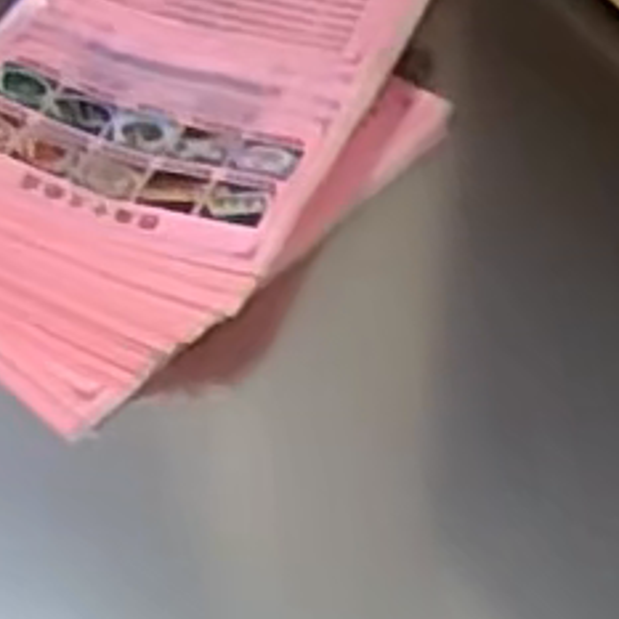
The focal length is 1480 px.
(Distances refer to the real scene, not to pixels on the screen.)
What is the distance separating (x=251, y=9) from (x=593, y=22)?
0.120 m

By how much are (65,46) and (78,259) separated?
0.089 m

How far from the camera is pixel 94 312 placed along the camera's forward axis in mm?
425

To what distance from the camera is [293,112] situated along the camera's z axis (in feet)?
1.524

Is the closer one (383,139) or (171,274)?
(171,274)

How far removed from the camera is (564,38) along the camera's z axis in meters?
0.514

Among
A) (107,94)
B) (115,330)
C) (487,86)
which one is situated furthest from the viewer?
(487,86)

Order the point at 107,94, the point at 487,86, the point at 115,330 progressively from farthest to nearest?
the point at 487,86
the point at 107,94
the point at 115,330

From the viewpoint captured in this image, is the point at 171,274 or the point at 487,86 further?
the point at 487,86

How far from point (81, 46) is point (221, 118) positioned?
0.057m

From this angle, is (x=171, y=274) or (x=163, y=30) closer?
(x=171, y=274)

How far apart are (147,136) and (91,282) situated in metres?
0.057

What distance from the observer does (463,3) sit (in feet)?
1.742

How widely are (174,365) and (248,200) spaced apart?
5.4 centimetres

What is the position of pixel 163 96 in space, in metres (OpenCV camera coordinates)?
(-0.047, -0.068, 0.472)

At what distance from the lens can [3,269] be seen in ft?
1.427

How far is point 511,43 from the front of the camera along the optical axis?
1.746 ft

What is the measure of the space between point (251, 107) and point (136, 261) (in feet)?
0.229

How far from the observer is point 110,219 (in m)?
0.441

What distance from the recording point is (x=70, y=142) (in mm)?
456

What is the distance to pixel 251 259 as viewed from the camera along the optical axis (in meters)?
0.425

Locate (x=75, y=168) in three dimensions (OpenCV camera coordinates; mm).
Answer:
(-72, -43, 450)

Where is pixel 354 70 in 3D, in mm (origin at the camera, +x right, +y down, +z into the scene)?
(14, -76, 469)
